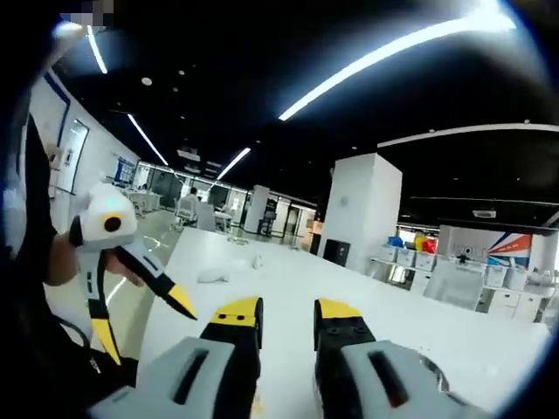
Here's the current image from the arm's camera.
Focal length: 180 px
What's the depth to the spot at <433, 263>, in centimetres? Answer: 167 centimetres
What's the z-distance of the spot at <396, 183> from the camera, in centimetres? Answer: 319 centimetres
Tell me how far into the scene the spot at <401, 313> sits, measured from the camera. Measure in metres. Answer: 0.53 metres
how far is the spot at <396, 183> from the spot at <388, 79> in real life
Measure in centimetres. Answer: 221 centimetres
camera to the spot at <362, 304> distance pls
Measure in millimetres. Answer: 620 millimetres
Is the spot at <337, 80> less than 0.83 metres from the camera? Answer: no
